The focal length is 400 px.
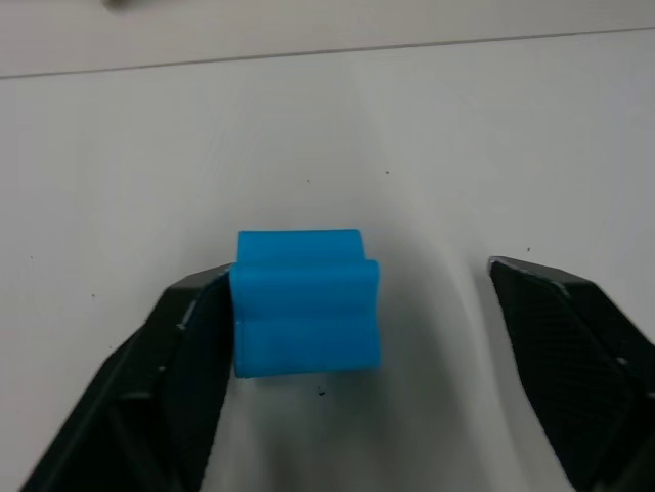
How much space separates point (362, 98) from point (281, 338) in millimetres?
106

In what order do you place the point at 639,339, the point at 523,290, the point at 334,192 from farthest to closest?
the point at 334,192 → the point at 523,290 → the point at 639,339

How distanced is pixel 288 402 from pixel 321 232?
41 millimetres

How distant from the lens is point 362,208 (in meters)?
0.125

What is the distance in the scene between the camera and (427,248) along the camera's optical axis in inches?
4.71

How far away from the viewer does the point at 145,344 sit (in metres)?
0.064

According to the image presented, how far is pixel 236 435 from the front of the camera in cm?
9.1

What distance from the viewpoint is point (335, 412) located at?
0.313 ft

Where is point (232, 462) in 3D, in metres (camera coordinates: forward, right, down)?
(0.088, -0.021, 0.049)

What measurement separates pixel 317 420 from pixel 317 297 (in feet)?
0.110

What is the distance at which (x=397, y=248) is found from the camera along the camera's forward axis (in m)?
0.119

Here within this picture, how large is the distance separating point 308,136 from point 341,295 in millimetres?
76

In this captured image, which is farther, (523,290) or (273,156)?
(273,156)

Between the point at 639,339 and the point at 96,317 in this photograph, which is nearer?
the point at 639,339

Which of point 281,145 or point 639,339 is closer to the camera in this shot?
point 639,339

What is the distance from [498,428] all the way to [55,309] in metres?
0.114

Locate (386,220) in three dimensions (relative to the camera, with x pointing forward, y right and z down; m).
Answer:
(0.124, 0.018, -0.007)

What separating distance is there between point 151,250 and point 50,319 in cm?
2.9

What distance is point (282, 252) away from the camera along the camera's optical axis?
3.44 inches

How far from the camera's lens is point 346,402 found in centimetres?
9.7

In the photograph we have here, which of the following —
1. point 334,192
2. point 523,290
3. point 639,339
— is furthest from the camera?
point 334,192

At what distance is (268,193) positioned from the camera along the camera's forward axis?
125 millimetres

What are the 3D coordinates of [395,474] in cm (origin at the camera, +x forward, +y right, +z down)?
(9.0, 1.6, 5.2)
